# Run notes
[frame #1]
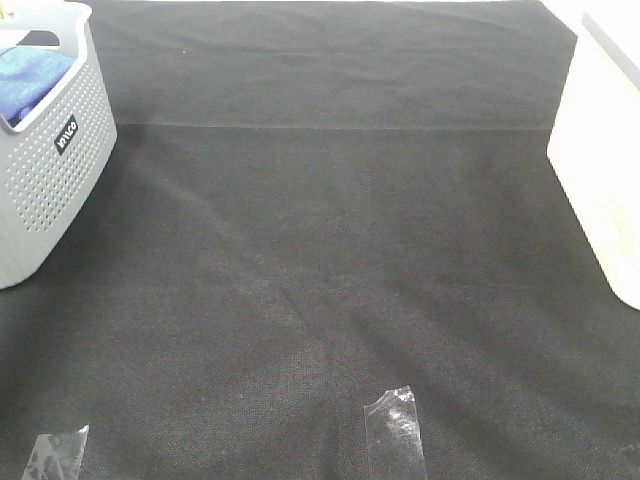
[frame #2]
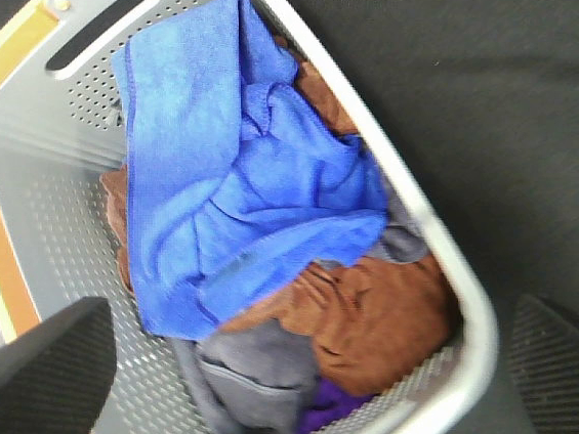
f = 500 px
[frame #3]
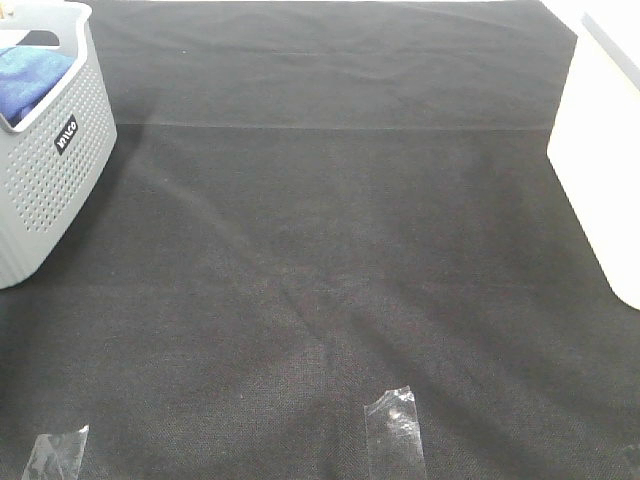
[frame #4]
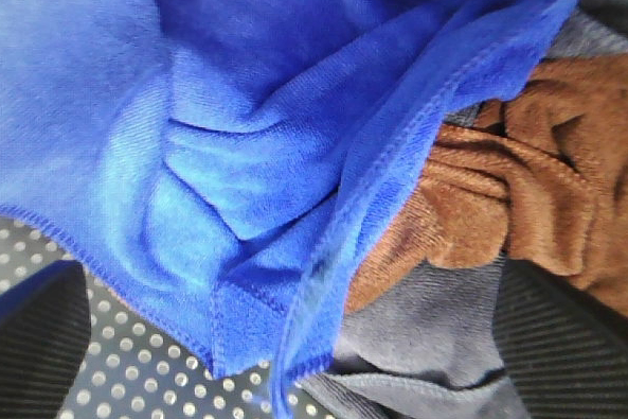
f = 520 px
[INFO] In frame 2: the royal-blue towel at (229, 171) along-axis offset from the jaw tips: 11.8 in
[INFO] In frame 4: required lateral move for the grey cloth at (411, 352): Right
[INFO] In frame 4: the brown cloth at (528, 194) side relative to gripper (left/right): Right
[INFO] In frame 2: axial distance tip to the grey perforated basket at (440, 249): 5.3 in
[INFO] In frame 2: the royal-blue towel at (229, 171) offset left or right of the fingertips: Left 2.6 in
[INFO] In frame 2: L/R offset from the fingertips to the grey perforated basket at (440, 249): Right 2.7 in
